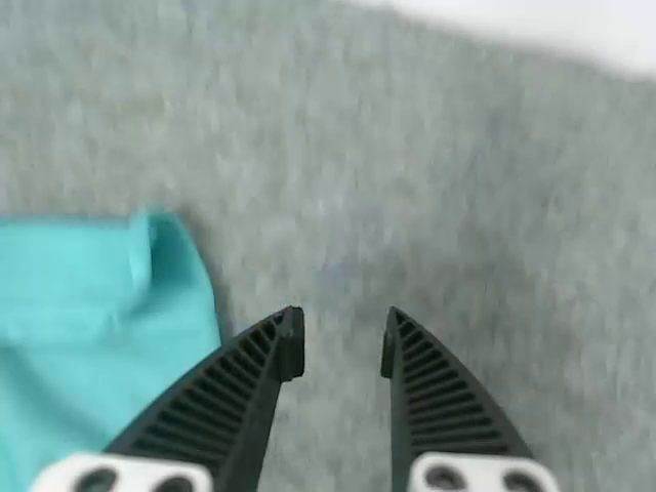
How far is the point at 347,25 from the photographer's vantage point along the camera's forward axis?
221mm

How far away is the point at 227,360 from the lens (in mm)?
107

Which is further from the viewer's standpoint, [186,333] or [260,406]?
[186,333]

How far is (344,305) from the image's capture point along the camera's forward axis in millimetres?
192

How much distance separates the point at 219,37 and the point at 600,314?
0.21m

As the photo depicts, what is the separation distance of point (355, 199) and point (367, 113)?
0.04m

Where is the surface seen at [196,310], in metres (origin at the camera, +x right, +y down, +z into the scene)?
(-0.051, 0.027, 0.186)

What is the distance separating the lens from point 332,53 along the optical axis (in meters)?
0.22

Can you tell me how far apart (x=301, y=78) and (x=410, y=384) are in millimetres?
158

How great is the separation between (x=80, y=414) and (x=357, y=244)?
0.13m

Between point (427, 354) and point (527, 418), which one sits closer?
point (427, 354)

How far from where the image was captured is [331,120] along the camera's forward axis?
210 millimetres

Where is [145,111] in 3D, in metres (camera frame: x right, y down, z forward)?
(-0.079, -0.057, 0.206)

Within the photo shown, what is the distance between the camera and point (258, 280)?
0.628 feet

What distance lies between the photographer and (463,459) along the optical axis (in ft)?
0.25

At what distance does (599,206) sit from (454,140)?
0.07m

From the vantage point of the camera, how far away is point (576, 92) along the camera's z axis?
22.1 cm

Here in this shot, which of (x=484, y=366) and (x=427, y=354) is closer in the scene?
(x=427, y=354)

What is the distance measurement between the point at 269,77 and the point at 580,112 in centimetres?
14.6

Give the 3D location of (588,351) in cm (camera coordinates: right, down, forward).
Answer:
(11.1, 4.6, 19.5)

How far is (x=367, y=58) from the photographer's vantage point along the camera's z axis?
21.8 cm
